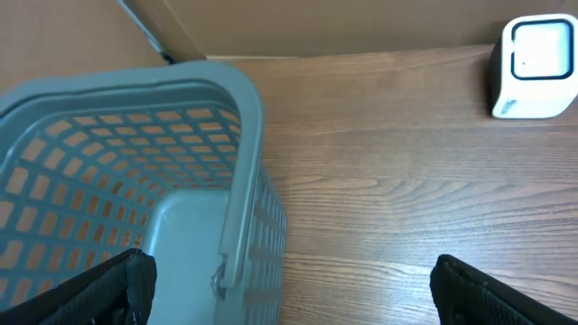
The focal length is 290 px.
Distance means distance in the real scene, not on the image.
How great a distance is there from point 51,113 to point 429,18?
1.827 feet

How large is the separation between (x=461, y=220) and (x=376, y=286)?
0.495 feet

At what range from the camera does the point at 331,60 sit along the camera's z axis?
57.1 cm

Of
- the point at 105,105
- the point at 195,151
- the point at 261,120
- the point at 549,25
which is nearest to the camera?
the point at 261,120

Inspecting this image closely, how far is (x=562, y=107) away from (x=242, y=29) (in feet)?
1.832

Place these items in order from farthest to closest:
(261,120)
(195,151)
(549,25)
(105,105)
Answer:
(549,25) > (195,151) > (105,105) > (261,120)

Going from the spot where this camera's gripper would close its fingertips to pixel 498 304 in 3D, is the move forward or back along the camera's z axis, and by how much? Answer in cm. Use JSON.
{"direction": "back", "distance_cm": 2.9}

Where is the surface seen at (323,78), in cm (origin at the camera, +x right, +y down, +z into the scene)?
(6.5, -16.3, 55.8)

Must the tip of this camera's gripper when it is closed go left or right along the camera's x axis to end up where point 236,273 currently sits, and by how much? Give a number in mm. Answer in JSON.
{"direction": "left", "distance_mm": 31}

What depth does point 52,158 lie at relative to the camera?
1.104 ft

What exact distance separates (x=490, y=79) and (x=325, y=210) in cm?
33.4

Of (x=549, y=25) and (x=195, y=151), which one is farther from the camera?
(x=549, y=25)

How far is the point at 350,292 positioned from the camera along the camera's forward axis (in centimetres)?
40.7

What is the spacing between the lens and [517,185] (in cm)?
41.0

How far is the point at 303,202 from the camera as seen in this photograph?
0.473 meters

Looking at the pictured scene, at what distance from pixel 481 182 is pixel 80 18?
0.725 metres

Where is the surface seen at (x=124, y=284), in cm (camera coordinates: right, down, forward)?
(-4.7, 3.4, 8.3)

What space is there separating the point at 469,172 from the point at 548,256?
13.8cm

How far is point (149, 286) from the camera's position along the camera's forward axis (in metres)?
0.098

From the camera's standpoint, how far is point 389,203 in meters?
0.441

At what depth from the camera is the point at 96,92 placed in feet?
0.899

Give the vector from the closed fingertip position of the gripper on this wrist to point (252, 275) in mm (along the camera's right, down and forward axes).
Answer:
(-30, 59, 147)

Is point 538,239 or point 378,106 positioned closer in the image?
point 538,239

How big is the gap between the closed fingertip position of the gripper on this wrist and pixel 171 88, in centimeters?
21.4

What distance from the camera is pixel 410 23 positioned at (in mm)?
510

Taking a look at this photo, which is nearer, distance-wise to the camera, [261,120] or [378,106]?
[261,120]

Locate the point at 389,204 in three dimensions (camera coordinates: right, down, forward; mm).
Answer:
(150, 62, 441)
